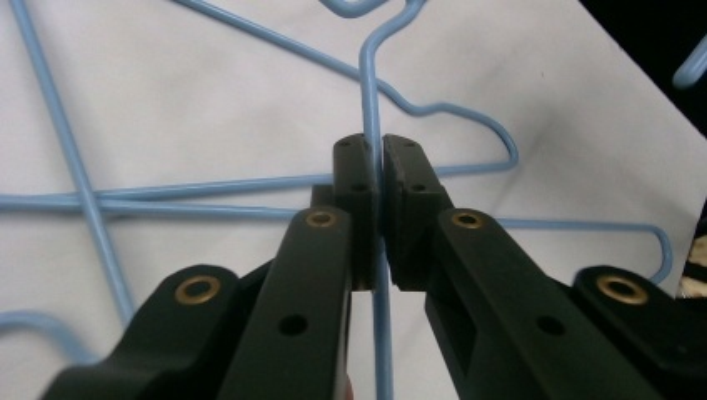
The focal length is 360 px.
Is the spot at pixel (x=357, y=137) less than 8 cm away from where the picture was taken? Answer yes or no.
no
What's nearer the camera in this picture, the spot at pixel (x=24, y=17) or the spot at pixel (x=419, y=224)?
the spot at pixel (x=419, y=224)
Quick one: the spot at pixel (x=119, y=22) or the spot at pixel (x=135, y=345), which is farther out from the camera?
the spot at pixel (x=119, y=22)
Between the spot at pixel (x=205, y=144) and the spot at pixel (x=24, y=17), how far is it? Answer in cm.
7.7 cm
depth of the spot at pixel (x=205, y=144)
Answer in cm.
14.5 cm
